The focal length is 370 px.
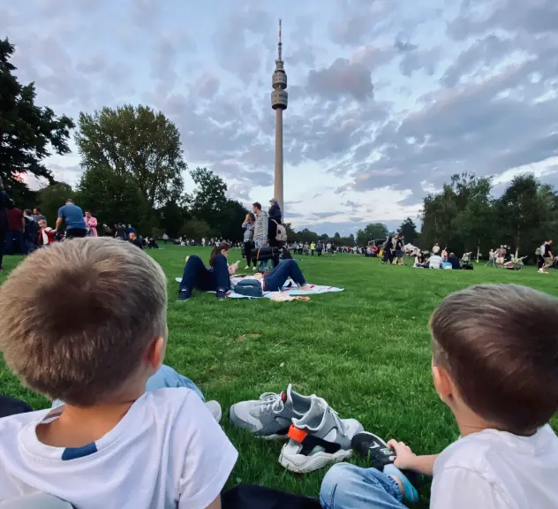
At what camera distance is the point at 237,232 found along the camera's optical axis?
3066 inches

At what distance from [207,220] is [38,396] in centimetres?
7076

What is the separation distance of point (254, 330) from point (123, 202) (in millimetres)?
40459

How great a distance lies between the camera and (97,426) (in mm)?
1004

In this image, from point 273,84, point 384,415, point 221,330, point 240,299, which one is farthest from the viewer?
point 273,84

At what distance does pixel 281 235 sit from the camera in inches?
398

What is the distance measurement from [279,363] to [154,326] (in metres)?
2.38

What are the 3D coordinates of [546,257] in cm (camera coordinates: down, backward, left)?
(17, -2077, -1495)

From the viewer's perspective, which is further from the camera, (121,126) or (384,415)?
(121,126)

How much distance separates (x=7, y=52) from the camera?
26.0 m

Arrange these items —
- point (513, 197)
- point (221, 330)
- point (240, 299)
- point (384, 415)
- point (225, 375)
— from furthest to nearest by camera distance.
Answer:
point (513, 197) > point (240, 299) > point (221, 330) > point (225, 375) > point (384, 415)

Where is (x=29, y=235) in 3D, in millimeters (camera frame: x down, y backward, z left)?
(-770, -15047, 10115)

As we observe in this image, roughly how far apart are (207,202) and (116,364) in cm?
7370

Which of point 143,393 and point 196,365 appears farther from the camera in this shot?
point 196,365

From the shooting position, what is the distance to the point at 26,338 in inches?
35.4

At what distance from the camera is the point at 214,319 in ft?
16.0

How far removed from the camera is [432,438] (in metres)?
2.06

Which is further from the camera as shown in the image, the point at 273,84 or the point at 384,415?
the point at 273,84

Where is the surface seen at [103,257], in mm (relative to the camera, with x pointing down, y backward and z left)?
(8, -960, 454)

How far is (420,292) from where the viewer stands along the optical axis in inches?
306

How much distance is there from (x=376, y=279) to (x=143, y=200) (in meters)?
40.0

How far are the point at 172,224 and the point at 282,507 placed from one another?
209 feet

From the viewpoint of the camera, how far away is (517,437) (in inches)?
37.9
